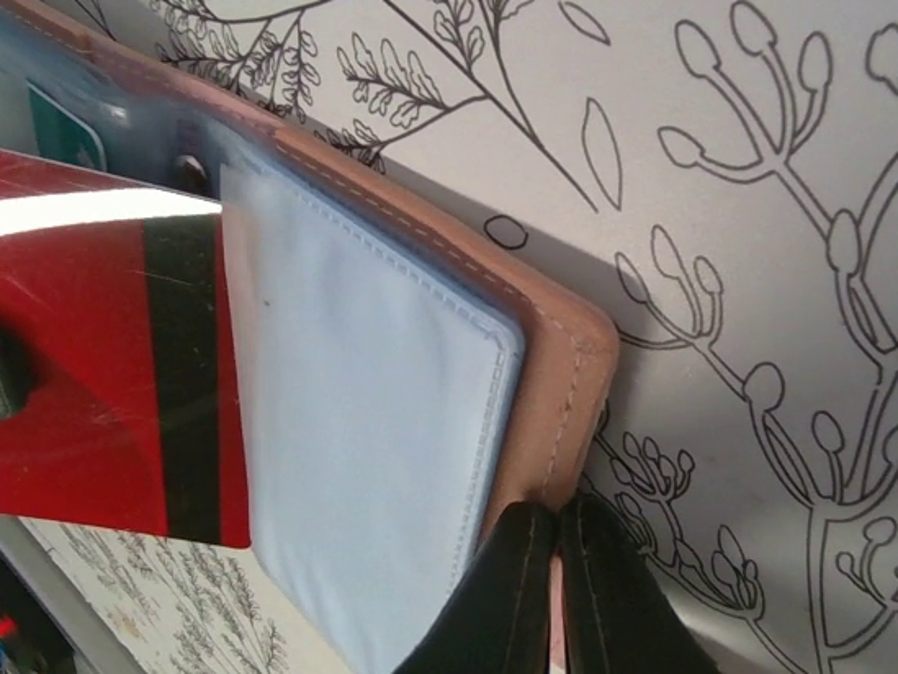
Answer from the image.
What's the spacing between the jaw tips and the tan-brown holder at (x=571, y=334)? Tell me briefly.
That's about 1.3 inches.
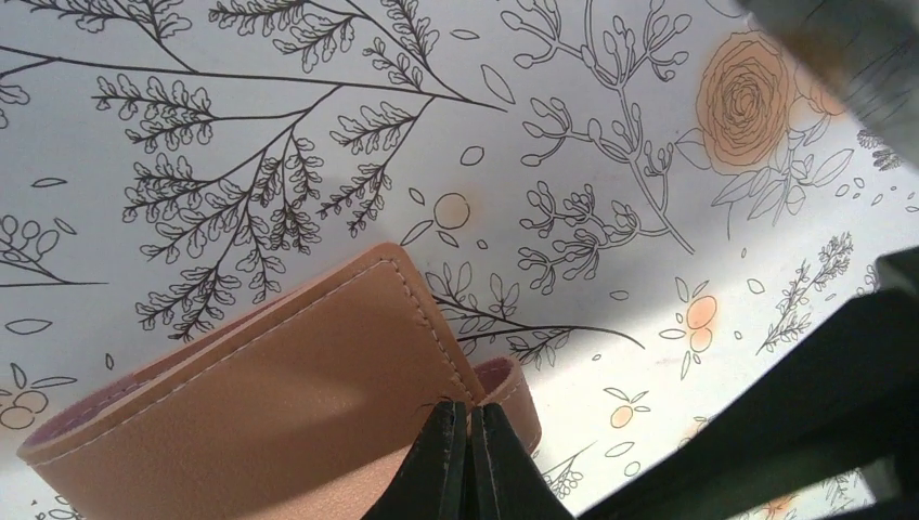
What's the spacing between the jaw tips and the tan-brown holder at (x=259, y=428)? Tell me briefly.
That's about 1.6 inches.
